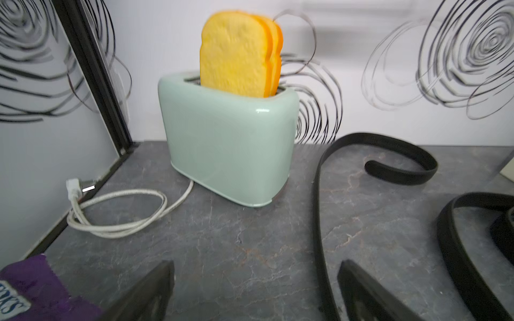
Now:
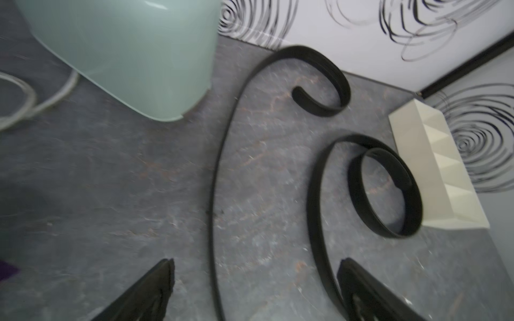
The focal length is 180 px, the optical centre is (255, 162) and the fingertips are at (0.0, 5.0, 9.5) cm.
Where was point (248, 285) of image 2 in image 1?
out of view
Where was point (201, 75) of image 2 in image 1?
[284, 164]
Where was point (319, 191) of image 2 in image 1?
[473, 271]
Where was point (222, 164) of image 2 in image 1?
[323, 245]
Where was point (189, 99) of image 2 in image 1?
[276, 185]
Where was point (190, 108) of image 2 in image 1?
[277, 192]
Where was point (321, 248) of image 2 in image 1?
out of view
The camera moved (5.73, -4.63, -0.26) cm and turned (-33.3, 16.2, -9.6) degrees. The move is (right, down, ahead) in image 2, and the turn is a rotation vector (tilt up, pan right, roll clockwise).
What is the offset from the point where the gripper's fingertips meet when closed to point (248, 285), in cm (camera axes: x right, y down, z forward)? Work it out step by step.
Match in image 1: out of view, so can't triangulate
Depth ≈ 24.2 cm
Right of the camera ≈ -0.9 cm
Down from the camera ≈ 15.5 cm
Offset = (right, down, depth) − fingertips = (-0.9, 15.5, 24.2) − (0.0, 5.0, 9.5) = (-0.9, 10.5, 14.7) cm
Between the fingers? no
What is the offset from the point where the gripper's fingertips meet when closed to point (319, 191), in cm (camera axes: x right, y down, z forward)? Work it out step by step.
Match in image 1: (473, 271)
Lens distortion: small, but non-square pixels can throw off triangulation
Depth ≈ 30.4 cm
Right of the camera ≈ 10.8 cm
Down from the camera ≈ 4.6 cm
Offset = (right, down, depth) − fingertips = (10.8, 4.6, 30.4) − (0.0, 5.0, 9.5) = (10.8, -0.4, 20.9) cm
Between the fingers? no
